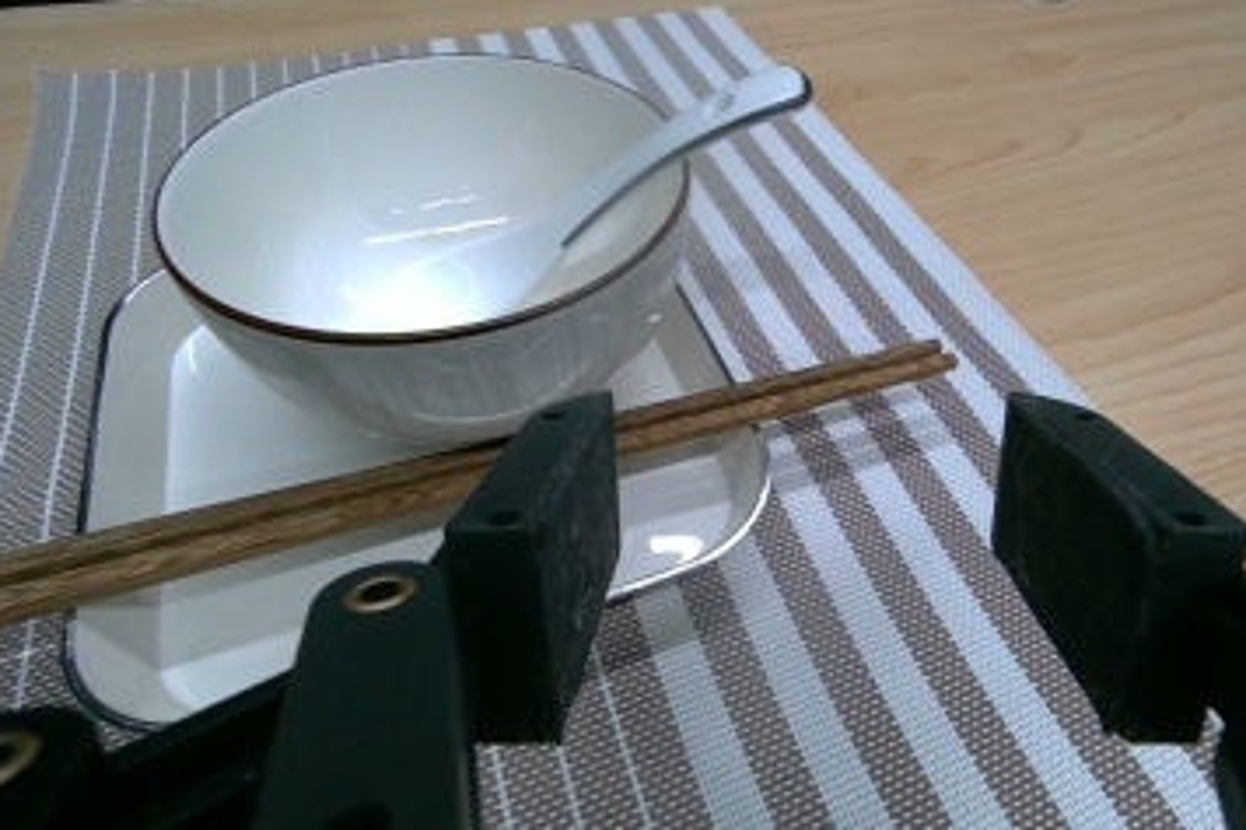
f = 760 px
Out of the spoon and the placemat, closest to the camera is the placemat.
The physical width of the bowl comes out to 4.1 in.
